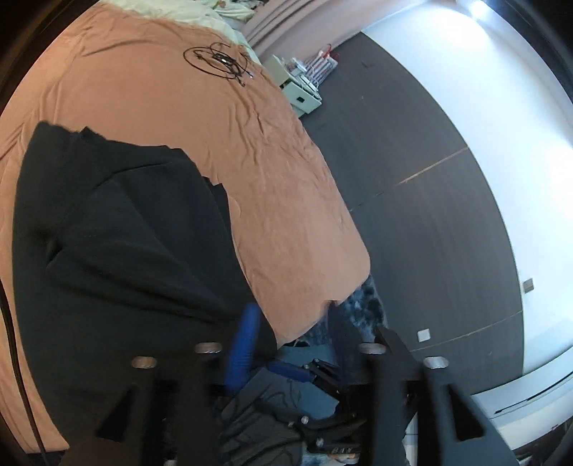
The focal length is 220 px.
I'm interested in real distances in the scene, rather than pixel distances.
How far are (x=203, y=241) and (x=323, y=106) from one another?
1.634 m

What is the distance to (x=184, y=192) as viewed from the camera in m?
0.267

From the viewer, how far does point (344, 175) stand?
145.8 centimetres

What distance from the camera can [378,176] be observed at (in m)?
1.317

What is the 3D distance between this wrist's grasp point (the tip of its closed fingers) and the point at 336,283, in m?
0.373

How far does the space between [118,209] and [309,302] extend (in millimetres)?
339

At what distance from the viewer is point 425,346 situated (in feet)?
4.146

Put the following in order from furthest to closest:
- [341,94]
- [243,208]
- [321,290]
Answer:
1. [341,94]
2. [321,290]
3. [243,208]

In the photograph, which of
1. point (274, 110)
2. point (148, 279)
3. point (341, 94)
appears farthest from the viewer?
point (341, 94)

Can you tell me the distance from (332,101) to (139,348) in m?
1.777

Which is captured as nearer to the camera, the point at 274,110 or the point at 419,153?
the point at 274,110

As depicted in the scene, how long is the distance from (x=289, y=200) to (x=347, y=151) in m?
1.178

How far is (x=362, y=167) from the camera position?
1.372 meters

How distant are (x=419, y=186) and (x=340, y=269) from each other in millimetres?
1051

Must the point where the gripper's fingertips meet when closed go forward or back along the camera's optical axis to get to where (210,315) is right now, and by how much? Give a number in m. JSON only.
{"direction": "forward", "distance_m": 0.096}

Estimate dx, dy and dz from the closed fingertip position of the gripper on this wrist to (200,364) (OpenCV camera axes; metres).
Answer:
(-0.031, 0.006, -0.064)

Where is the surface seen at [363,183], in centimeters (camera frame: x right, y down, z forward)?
(51.3, -44.0, 138.9)

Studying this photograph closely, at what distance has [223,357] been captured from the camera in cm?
7.3

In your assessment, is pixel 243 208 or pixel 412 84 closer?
pixel 243 208

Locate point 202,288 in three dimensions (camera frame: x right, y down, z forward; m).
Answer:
(-0.093, 0.043, 0.226)

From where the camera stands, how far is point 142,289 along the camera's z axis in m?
0.179

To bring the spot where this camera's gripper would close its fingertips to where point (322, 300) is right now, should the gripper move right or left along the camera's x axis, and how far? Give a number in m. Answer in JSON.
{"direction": "right", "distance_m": 0.070}

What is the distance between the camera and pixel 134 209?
203 mm

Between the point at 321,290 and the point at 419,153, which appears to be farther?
the point at 419,153

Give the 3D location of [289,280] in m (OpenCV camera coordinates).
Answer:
(0.003, 0.054, 0.380)

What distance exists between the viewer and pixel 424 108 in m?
1.019

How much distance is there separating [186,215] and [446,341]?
1689mm
